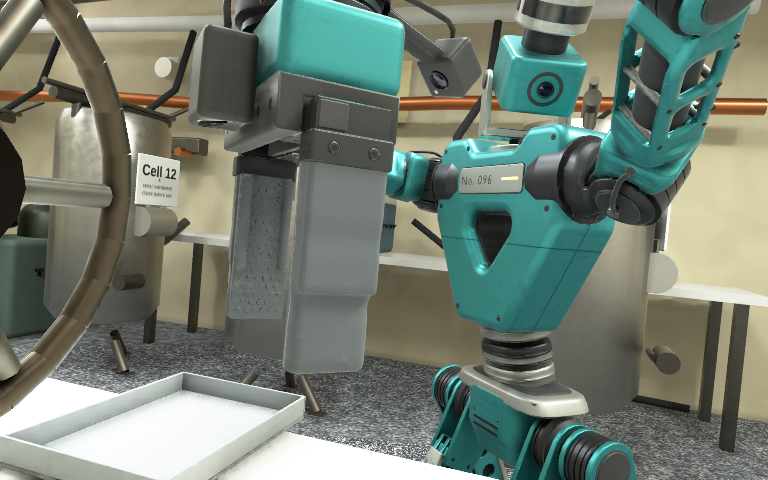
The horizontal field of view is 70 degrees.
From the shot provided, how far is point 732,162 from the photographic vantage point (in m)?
3.58

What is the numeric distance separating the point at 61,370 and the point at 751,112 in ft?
14.56

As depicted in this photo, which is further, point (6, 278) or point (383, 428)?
point (6, 278)

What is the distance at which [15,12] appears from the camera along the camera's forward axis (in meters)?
0.29

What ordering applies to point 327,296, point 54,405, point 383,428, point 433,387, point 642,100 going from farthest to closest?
point 383,428
point 433,387
point 54,405
point 642,100
point 327,296

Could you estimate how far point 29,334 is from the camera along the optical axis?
13.340 ft

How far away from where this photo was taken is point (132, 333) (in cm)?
443.5

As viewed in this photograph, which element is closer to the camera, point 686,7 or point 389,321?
point 686,7

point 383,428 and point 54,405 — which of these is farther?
point 383,428

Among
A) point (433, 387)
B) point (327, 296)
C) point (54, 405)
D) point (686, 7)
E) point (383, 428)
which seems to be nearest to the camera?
point (327, 296)

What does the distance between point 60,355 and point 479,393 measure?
2.214ft

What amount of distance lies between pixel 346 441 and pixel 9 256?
9.452 ft

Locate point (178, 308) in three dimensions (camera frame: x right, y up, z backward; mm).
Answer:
(-1854, -618, -4949)

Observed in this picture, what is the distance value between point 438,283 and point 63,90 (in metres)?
2.74

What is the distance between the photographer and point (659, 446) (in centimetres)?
294.2

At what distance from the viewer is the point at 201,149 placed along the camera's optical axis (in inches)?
180.85

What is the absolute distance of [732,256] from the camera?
11.754 feet

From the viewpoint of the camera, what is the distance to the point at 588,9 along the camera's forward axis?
0.73m

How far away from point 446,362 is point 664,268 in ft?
6.91

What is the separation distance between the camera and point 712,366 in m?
3.42

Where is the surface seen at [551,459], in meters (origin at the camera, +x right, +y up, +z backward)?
(0.232, -0.304, -0.761)

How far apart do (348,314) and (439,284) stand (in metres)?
4.04

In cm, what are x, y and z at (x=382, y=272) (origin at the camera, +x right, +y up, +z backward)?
(-1.2, -25.7, -433.9)
